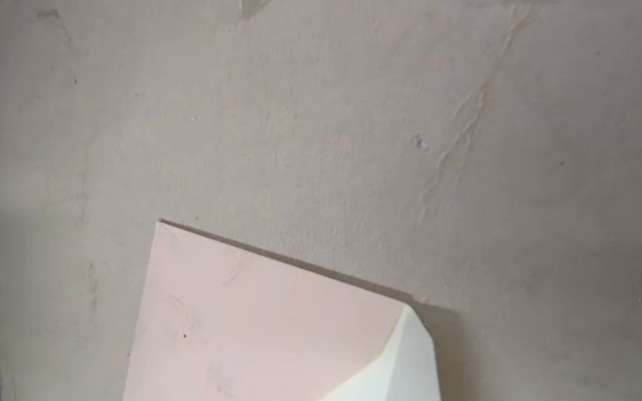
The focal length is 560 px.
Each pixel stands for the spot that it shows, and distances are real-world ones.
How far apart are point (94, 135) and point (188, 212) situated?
0.068 meters

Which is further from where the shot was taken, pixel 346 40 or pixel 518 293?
pixel 346 40

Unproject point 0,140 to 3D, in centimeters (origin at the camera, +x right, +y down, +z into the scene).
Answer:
(-17.2, -3.0, 28.8)

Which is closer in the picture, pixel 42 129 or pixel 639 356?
pixel 639 356

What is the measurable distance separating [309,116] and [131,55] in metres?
0.096

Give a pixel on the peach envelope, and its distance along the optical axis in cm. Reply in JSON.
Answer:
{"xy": [224, 364], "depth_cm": 20.3}

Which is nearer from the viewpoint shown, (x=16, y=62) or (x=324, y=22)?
(x=324, y=22)

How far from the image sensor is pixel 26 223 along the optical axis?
0.271m

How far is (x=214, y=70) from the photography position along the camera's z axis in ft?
0.731

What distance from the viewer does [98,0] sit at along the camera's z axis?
0.260 m

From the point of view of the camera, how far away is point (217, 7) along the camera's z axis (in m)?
0.225

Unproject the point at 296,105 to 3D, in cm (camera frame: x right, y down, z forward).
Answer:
(-1.0, -3.1, 20.3)

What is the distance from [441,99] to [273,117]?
6.1cm

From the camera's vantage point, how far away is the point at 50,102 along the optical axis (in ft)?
0.887

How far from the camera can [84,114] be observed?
25.8 cm

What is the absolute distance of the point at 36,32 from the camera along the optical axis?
281mm

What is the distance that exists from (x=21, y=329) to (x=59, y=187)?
0.072 metres

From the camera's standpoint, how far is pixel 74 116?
0.261m
